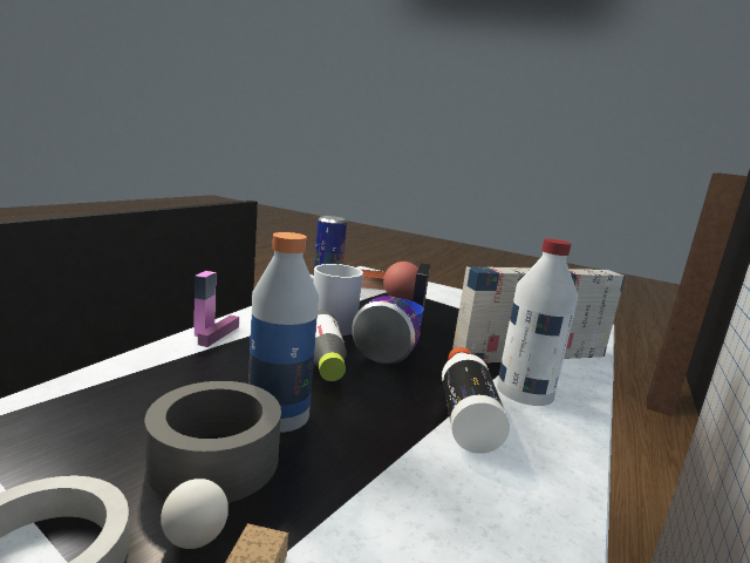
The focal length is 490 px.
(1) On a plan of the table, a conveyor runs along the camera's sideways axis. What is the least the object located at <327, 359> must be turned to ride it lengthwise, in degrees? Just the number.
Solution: 79
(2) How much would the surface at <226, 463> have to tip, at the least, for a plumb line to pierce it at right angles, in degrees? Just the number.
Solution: 90
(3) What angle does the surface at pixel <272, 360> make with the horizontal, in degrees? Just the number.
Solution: 90
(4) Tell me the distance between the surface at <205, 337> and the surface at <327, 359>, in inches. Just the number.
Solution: 7.0
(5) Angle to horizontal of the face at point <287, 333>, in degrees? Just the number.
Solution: 90
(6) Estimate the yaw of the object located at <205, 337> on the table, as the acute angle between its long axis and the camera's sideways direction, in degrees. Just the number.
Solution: 75
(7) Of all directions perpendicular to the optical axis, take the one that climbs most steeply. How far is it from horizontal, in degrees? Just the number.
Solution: 74
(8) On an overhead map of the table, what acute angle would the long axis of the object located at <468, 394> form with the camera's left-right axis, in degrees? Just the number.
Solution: 87
